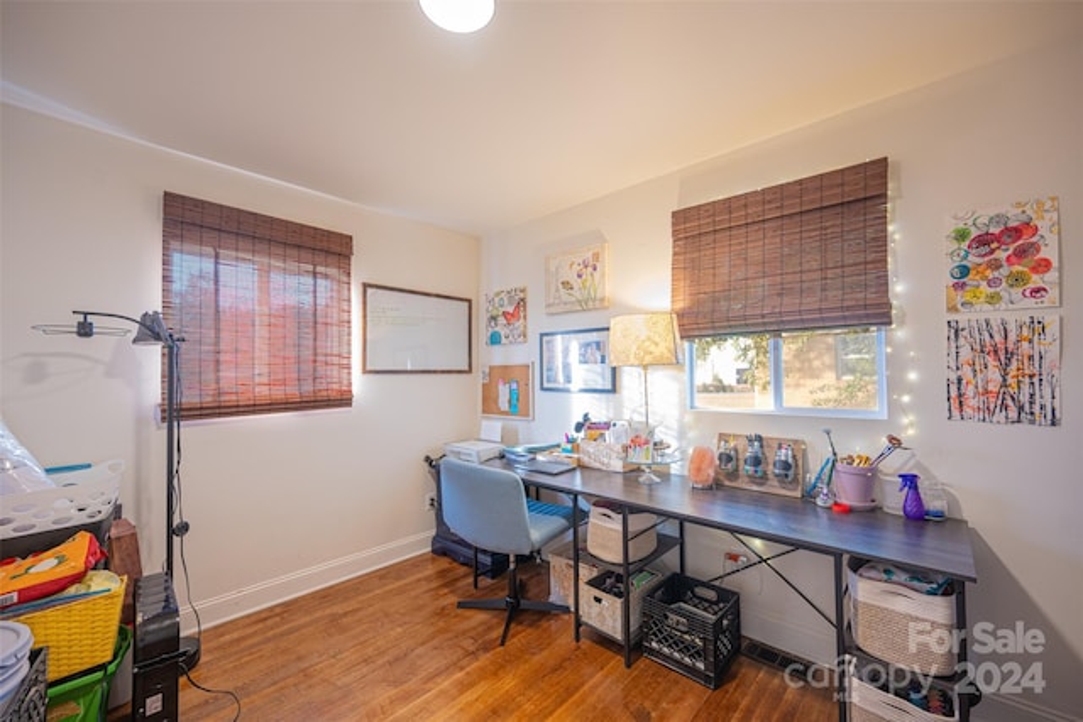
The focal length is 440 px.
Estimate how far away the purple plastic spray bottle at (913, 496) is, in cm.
164.7
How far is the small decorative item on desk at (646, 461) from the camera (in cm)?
229.3
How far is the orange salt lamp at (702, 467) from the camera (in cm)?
207.2
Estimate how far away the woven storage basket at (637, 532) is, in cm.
202.5
